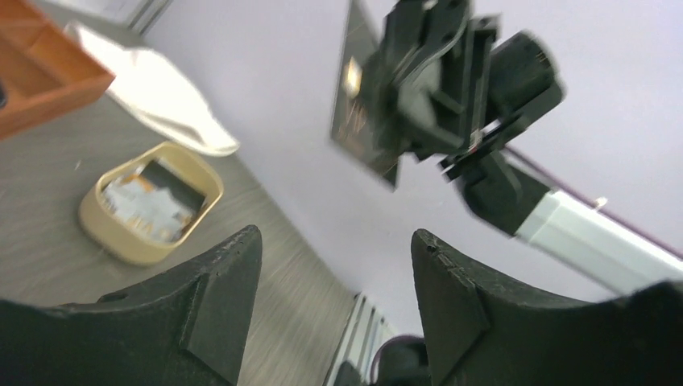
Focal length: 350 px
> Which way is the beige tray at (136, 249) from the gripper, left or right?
left
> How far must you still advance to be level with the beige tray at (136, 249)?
approx. 9.5 centimetres
